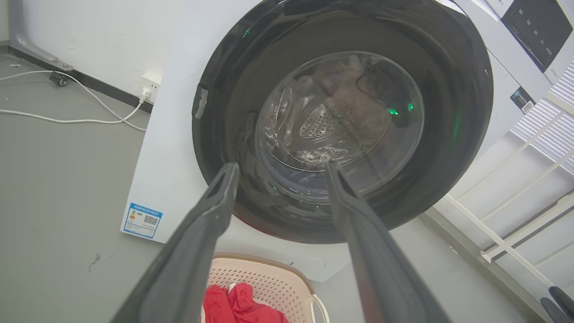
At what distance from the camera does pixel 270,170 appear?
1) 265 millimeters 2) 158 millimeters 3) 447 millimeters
3
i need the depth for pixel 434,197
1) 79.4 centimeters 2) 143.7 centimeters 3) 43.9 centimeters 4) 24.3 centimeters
3
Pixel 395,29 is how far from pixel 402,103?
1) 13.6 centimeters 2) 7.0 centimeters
1
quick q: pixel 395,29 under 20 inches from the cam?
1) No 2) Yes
2
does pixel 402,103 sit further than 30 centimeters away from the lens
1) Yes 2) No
1
